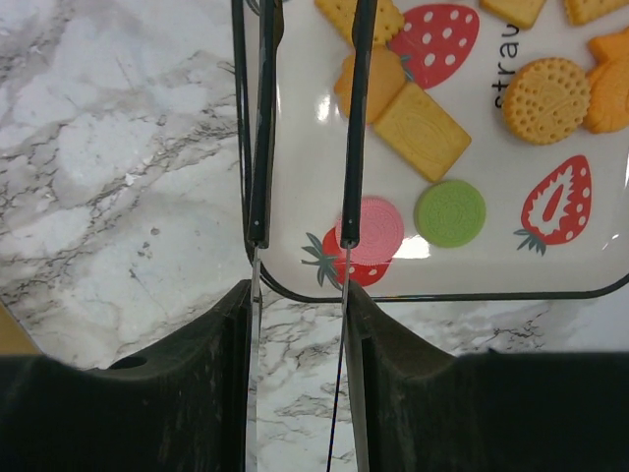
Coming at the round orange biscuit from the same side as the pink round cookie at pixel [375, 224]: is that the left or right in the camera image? left
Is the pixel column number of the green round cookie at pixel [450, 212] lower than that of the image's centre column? no
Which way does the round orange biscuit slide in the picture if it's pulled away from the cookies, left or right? right
